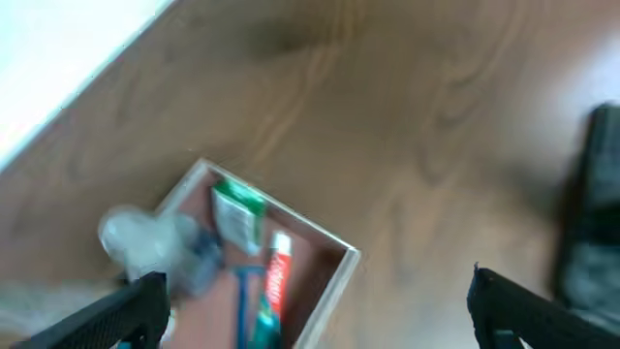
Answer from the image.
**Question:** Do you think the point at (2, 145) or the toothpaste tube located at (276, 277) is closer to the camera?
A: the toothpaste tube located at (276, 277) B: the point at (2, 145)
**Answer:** A

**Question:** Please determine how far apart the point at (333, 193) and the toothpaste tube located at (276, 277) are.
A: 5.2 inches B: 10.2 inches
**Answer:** A

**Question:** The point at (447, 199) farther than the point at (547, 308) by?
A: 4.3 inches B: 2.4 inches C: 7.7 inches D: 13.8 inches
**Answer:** D

